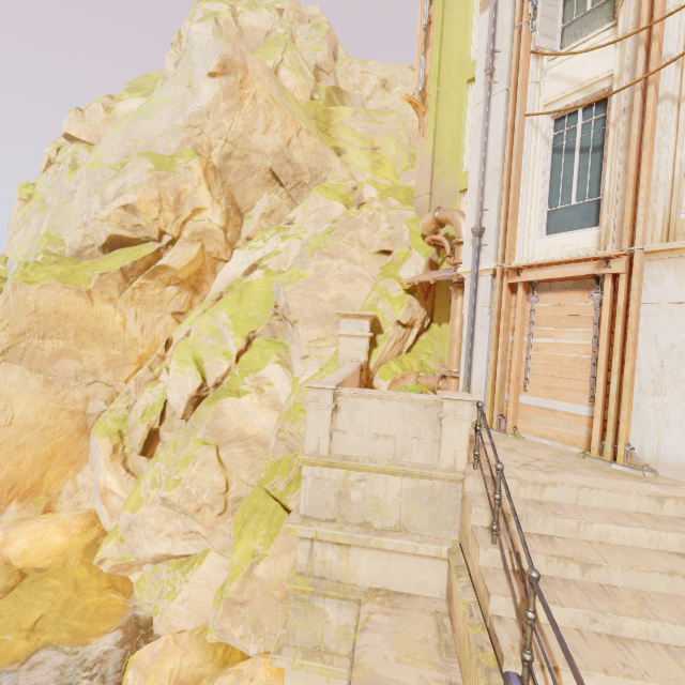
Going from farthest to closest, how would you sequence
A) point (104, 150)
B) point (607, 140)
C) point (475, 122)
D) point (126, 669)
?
point (104, 150)
point (126, 669)
point (475, 122)
point (607, 140)

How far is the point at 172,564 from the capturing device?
13016 millimetres

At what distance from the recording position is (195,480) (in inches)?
452

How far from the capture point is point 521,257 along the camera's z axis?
742 cm

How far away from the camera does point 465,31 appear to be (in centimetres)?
1230

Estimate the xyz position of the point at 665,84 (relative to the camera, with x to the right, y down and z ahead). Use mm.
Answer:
(5263, -4216, 5586)

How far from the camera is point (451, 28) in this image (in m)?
12.8

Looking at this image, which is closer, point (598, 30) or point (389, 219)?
point (598, 30)

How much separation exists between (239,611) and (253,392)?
6606 millimetres

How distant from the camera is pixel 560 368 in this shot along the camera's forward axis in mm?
6695

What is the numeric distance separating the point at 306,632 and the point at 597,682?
3.98 meters

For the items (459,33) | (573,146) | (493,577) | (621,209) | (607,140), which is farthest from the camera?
(459,33)

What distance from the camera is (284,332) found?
13586 mm

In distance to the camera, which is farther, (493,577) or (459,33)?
(459,33)

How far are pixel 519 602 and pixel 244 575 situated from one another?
9.07 meters

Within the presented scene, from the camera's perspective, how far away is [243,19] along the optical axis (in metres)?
25.1

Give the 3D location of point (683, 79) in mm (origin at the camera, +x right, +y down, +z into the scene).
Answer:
(5501, -4241, 5527)

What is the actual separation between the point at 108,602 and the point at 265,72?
23620mm

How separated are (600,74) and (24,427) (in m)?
21.6

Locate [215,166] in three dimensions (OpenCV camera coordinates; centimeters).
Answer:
(-590, -820, 1595)

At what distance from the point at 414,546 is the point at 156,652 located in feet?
35.6

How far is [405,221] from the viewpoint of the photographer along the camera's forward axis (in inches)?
535

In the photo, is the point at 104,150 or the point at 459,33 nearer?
the point at 459,33
